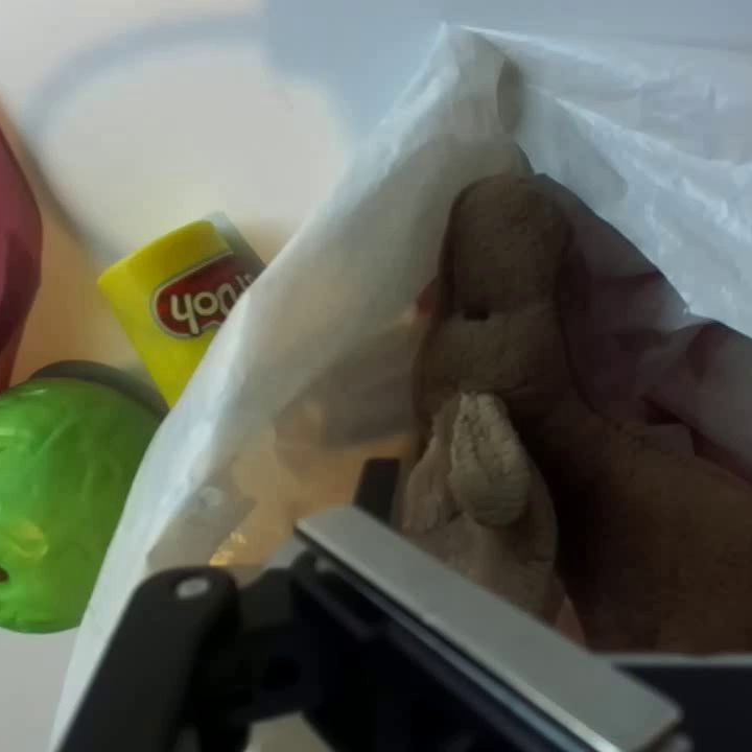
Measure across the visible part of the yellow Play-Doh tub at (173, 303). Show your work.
Actual span ≈ 4.5 cm
Opposite edges: (130, 341), (262, 263)
Span in pixels = √((262 - 130)² + (341 - 263)²) = 153 px
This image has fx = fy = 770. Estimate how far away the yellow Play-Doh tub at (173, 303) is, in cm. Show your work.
Distance from the camera = focal length · actual span / span in pixels = 770 · 4.5 / 153 = 22.6 cm
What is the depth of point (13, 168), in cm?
24.3
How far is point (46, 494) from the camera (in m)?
0.23
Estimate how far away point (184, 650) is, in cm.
8.9
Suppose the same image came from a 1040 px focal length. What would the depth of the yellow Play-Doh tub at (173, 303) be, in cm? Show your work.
Distance from the camera = focal length · actual span / span in pixels = 1040 · 4.5 / 153 = 30.6 cm
